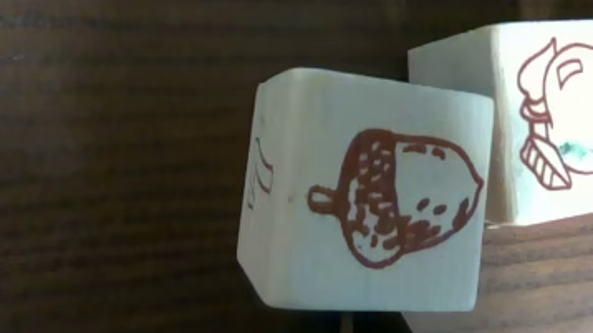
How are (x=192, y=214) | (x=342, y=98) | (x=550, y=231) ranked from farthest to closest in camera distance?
(x=550, y=231) > (x=192, y=214) > (x=342, y=98)

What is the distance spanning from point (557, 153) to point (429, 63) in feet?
0.09

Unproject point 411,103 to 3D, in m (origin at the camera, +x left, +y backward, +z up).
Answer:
(-0.016, -0.072, 0.009)

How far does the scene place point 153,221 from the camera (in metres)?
0.09

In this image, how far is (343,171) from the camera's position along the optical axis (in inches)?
2.77

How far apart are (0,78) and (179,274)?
1.64 inches

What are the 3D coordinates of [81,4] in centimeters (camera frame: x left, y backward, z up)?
(3.4, -8.8, 2.6)

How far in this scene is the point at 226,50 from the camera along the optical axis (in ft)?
0.31

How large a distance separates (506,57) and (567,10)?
0.05 metres

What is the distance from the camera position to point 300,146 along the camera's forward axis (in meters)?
0.07

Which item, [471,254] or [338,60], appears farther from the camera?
[338,60]

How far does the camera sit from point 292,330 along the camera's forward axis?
0.250 ft

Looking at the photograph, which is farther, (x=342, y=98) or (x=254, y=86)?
(x=254, y=86)

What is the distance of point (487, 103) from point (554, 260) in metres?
0.06

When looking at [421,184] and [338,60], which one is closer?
[421,184]

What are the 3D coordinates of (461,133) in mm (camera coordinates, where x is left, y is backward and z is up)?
(-23, -74, 5)

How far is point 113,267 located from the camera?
91 millimetres

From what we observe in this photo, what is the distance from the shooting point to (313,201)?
7.0 centimetres

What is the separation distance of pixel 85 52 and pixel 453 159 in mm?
60

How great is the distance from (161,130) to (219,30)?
20mm

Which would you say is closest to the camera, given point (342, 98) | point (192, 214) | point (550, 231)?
point (342, 98)

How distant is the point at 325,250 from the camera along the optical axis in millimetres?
71

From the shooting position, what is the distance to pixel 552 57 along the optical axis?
79 mm
